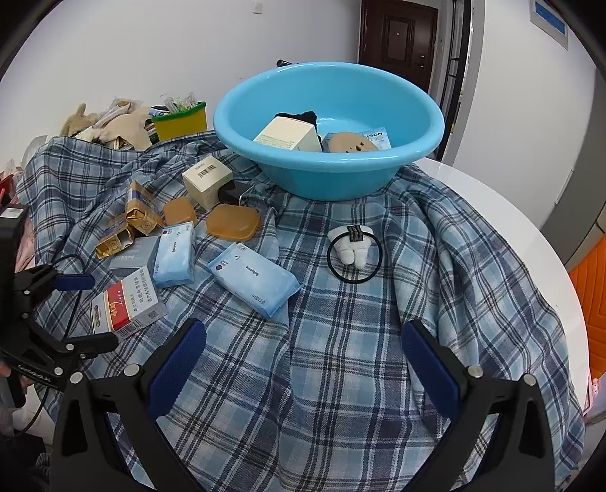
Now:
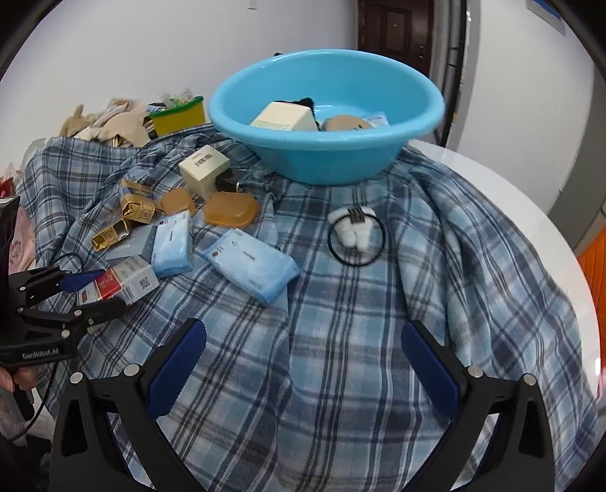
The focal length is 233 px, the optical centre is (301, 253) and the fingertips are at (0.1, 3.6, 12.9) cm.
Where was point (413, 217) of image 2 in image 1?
[410, 235]
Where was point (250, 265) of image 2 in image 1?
[254, 281]
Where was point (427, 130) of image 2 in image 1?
[427, 152]
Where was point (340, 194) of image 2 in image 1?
[339, 210]
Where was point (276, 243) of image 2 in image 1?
[277, 258]
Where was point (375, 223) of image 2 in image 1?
[373, 241]
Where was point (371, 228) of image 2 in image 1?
[369, 246]
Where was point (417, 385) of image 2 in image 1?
[408, 396]
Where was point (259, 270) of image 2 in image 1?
[262, 286]
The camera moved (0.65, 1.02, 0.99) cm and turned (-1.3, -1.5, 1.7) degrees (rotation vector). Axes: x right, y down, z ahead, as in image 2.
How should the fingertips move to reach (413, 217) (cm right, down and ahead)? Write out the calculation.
In image 1: (410, 235)
Lens distortion: small
With the camera's turn undone = (410, 235) rotated by (1.3, 1.5, -1.7) degrees = (417, 226)
Disparity in y = 226 − 217 = 9 px, too small to triangulate
Estimated depth ≈ 22.9 cm
Right of the camera ≈ 12.1 cm
Down from the camera ≈ -4.0 cm
Offset = (right, down, depth) − fingertips = (12.1, -4.0, 22.9) − (0.1, 3.6, 12.9) = (12.0, -7.6, 10.0) cm
Would closing now pinch that exact spot? no
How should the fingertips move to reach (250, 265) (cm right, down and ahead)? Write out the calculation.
In image 1: (254, 281)
Lens distortion: small
With the camera's turn undone = (254, 281) rotated by (1.3, 1.5, -1.7) degrees = (261, 277)
Disparity in y = 277 − 265 = 12 px
Pixels from centre = 277 − 253 = 24 px
Depth = (focal length × move down − pixels from centre × move ahead) / disparity = (233 × 1.02 − 24 × 0.99) / 12 = (237.66 − 23.76) / 12 = 213.9 / 12 = 17.8 cm
Right of the camera = (x − centre x) × depth / focal length = (250 − 301) × 17.8 / 233 = -3.9 cm
Down from the camera = (y − centre y) × depth / focal length = (265 − 253) × 17.8 / 233 = 0.9 cm
Offset = (right, down, depth) − fingertips = (-3.9, 0.9, 17.8) − (0.1, 3.6, 12.9) = (-4.0, -2.7, 4.9) cm
Would closing now pinch that exact spot? no
